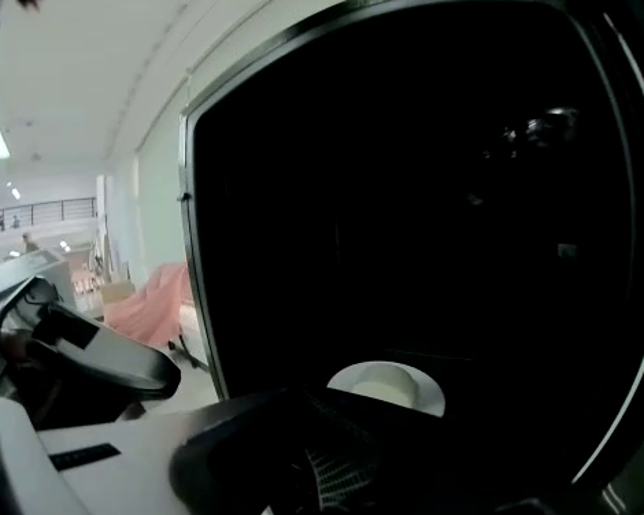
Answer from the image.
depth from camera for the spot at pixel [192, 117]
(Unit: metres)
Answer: About 0.16 meters
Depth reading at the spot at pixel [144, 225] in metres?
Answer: About 2.01 meters
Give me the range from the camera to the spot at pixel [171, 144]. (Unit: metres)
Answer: About 1.48 meters
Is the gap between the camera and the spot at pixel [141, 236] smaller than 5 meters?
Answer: Yes
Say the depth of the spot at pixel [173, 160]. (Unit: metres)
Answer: About 1.48 meters
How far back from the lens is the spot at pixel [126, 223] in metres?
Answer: About 2.23 meters
